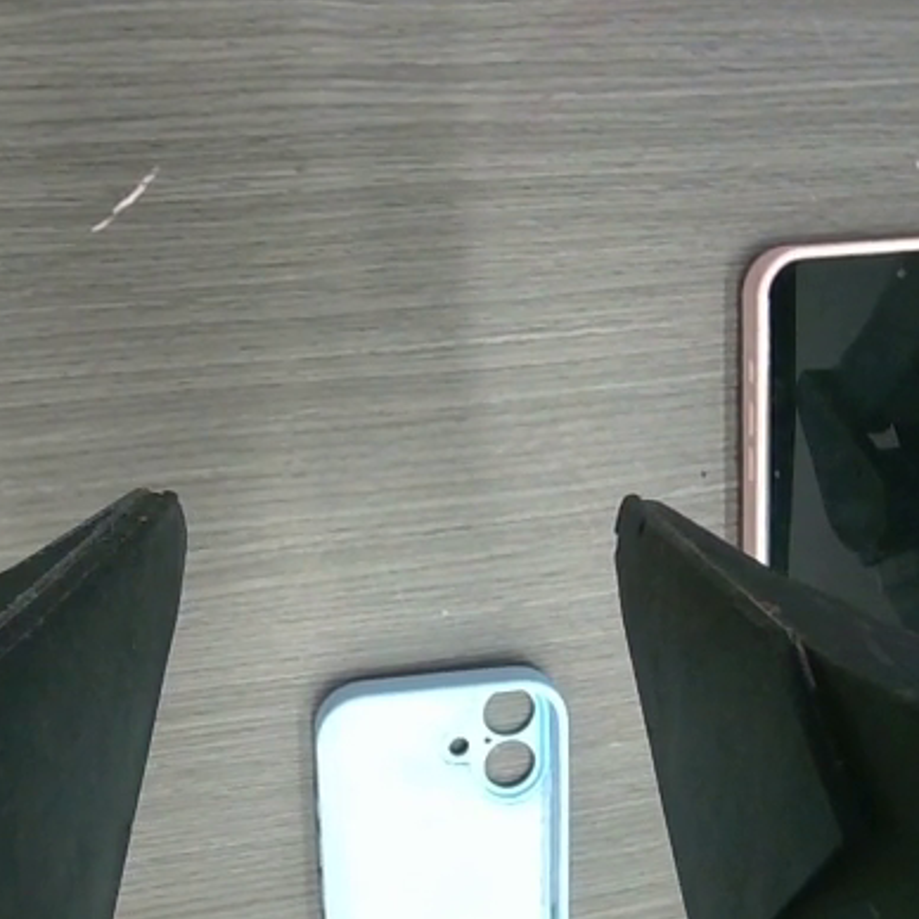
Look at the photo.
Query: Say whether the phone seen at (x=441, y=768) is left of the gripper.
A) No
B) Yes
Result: A) No
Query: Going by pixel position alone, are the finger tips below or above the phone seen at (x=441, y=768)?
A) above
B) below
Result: A) above
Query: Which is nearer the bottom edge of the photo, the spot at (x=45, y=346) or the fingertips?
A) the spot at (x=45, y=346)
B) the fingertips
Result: B) the fingertips
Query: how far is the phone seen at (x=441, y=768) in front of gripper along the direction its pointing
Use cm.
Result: 1.5 cm
